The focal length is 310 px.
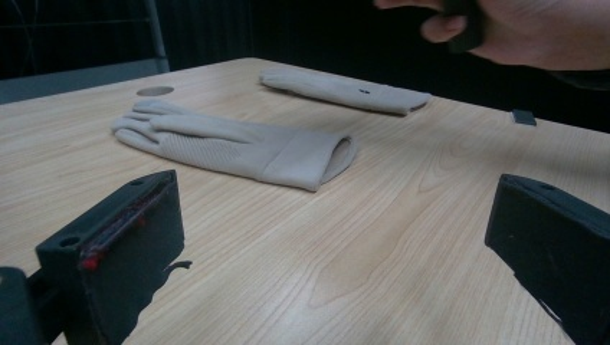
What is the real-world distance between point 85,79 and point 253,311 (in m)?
1.387

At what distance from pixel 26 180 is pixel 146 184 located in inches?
9.53

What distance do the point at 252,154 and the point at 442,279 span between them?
17.3cm

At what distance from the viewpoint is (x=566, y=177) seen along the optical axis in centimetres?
25.7

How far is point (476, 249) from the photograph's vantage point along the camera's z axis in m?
0.186

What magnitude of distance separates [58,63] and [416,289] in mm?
1473

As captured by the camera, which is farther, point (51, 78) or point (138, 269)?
point (51, 78)

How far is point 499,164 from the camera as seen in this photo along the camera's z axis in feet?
0.901

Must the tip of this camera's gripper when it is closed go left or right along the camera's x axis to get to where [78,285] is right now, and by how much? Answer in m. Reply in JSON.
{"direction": "left", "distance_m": 0.049}

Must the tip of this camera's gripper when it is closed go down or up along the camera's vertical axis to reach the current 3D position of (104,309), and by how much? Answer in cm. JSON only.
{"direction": "down", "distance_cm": 1.8}

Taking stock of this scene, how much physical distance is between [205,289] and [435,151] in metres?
0.235

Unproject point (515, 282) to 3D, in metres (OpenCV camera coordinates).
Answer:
(0.112, 0.059, 0.165)

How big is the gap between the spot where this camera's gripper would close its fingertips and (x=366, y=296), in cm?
7.3

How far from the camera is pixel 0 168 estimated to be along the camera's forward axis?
256 millimetres

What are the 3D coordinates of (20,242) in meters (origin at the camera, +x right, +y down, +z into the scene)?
(-0.170, 0.041, 0.185)

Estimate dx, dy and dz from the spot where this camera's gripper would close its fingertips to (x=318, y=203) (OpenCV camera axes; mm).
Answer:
(0, 14, 110)

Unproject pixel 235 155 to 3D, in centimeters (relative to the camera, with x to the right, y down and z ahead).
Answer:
(-6.0, -1.4, 26.8)

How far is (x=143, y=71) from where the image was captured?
1.211m

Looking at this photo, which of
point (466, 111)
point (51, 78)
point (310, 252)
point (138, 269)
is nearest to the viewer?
point (138, 269)

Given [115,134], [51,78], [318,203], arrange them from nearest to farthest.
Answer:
1. [318,203]
2. [115,134]
3. [51,78]

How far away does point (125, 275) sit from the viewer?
64mm

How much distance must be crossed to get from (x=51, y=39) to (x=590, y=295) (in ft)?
4.927

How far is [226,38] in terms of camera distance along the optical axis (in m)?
0.998

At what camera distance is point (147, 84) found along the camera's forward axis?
1.566ft

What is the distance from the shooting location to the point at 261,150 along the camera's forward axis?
0.902 feet

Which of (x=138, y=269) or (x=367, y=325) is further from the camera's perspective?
(x=367, y=325)

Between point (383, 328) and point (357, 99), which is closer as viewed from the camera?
point (383, 328)
